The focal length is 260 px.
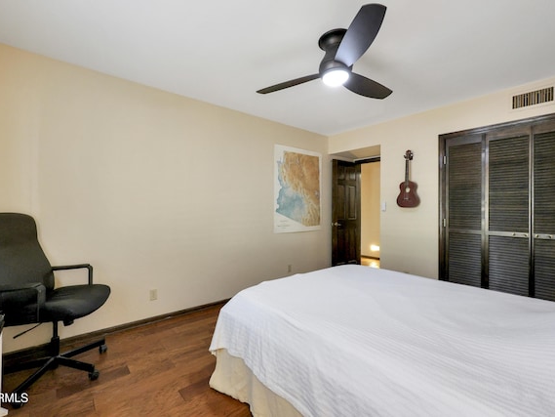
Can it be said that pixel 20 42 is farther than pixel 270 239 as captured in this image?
No

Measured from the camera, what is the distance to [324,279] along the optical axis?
2.02 m

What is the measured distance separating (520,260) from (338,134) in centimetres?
284

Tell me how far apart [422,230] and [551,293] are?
127 centimetres

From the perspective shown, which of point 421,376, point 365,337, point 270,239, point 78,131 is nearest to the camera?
point 421,376

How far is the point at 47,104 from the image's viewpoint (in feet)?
7.01

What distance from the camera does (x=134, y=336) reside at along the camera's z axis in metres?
2.39

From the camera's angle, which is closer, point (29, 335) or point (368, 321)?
point (368, 321)

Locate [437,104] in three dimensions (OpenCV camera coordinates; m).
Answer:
(1.96, -1.27, 3.27)

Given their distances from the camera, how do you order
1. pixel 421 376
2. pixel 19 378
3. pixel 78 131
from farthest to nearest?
pixel 78 131
pixel 19 378
pixel 421 376

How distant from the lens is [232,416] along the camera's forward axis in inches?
58.8

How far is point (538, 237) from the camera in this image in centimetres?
269

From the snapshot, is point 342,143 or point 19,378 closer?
point 19,378

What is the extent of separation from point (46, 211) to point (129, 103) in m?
1.24

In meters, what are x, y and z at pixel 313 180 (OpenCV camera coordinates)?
(0.58, -0.46, 4.27)

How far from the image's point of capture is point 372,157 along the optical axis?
4.83 m

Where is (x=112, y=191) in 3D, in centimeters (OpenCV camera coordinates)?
(-158, -16, 245)

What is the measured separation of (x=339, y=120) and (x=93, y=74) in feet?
9.74

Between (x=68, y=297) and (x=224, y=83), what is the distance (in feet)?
7.42

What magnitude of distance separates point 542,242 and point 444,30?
2.31 m

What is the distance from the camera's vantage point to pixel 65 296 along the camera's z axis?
72.3 inches

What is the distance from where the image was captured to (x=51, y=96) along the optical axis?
2155 millimetres

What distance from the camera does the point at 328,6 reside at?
5.30 ft
